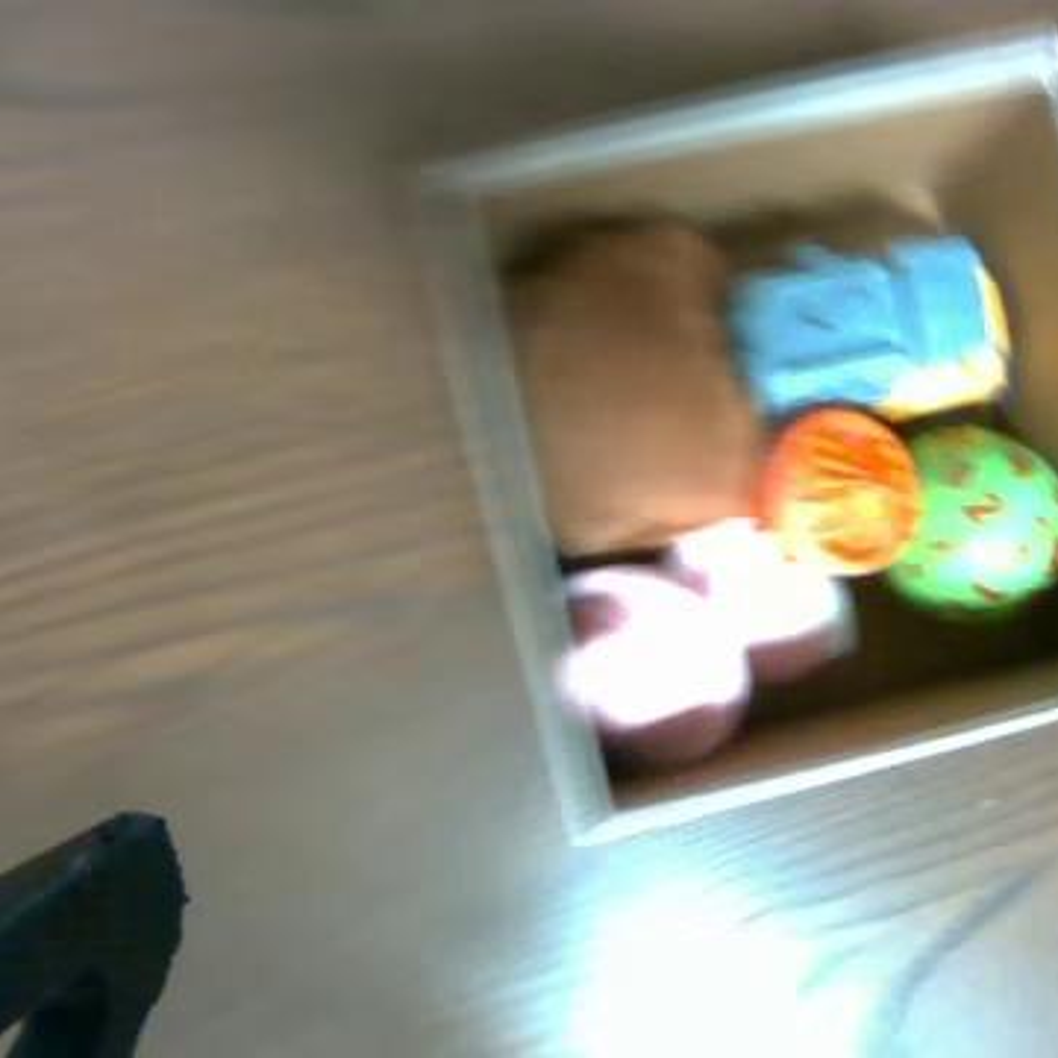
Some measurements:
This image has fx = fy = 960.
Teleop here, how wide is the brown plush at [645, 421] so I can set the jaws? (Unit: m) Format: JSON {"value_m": 0.065}
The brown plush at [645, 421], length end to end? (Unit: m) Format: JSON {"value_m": 0.103}
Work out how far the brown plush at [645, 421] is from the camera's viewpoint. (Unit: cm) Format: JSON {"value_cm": 28.9}
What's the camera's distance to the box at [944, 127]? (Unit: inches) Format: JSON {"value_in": 12.3}
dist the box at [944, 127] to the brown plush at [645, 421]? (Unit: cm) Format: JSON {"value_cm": 14.2}
